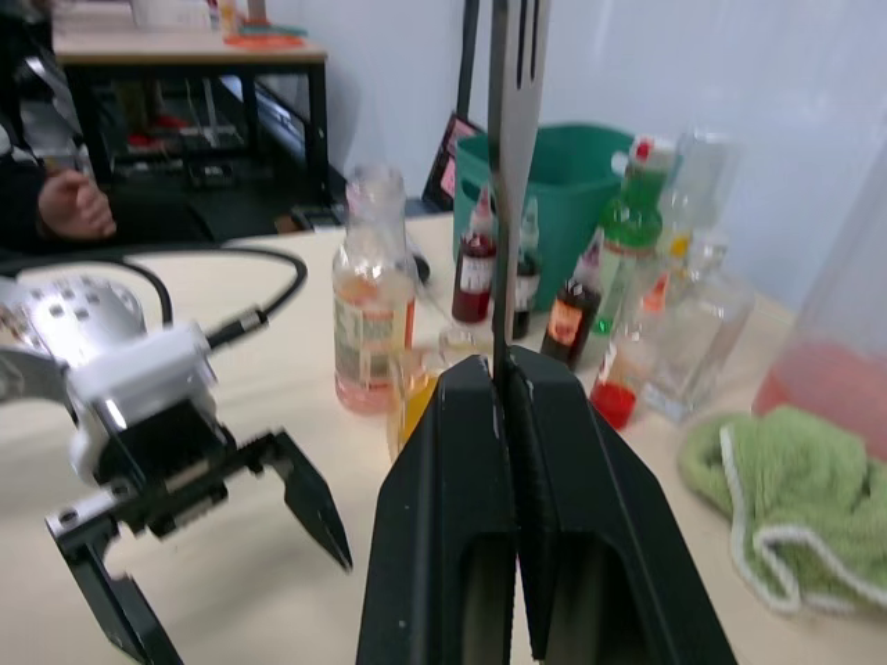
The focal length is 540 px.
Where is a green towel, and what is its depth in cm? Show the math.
Position in the image: (798, 485)
Opposite edges: (783, 408), (783, 610)
Span in pixels = 610 - 408 = 202 px
Actual span: about 13.6 cm
Distance = focal length * actual span / span in pixels = 540 * 13.6 / 202 = 36.4 cm
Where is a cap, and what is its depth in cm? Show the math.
Position in the image: (652, 153)
Opposite edges: (631, 150), (673, 157)
Span in pixels = sqrt((673 - 631)^2 + (157 - 150)^2) = 43 px
Actual span: about 3.7 cm
Distance = focal length * actual span / span in pixels = 540 * 3.7 / 43 = 46.5 cm
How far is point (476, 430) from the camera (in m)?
0.066
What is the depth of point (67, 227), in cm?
84.0
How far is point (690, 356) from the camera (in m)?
0.444
